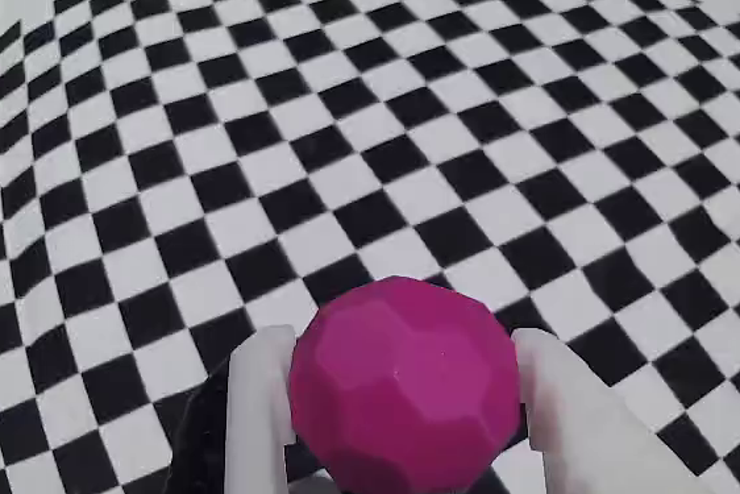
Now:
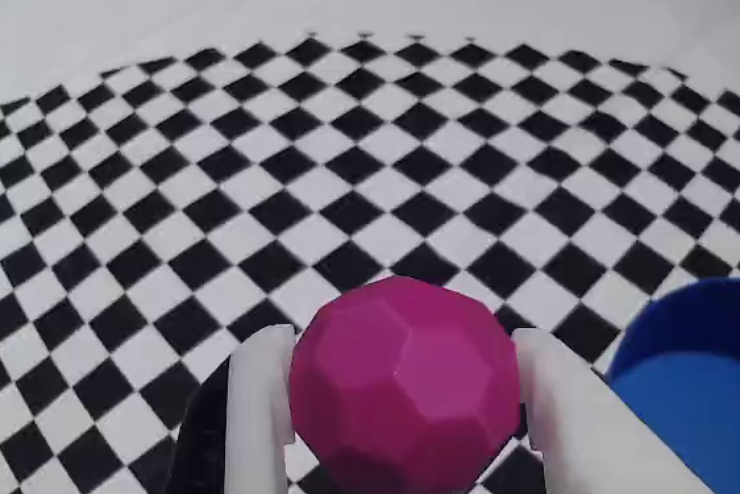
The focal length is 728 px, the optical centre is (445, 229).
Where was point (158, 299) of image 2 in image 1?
[420, 202]
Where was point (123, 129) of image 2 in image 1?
[385, 16]
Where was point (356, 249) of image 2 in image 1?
[636, 196]
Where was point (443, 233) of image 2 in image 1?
[717, 201]
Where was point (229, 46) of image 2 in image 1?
out of view
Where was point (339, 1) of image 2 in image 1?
out of view
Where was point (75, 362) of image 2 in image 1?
[308, 252]
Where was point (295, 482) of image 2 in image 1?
hidden
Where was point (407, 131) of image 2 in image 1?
[687, 90]
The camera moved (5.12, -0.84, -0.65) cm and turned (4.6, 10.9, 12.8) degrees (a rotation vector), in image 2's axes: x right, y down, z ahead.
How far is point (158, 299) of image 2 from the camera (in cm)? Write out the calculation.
Same point in image 1: (420, 202)
Lens distortion: too large to triangulate
Depth ≈ 24.6 cm
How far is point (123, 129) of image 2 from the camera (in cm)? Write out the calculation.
Same point in image 1: (385, 16)
Lens distortion: too large to triangulate
Depth ≈ 31.3 cm
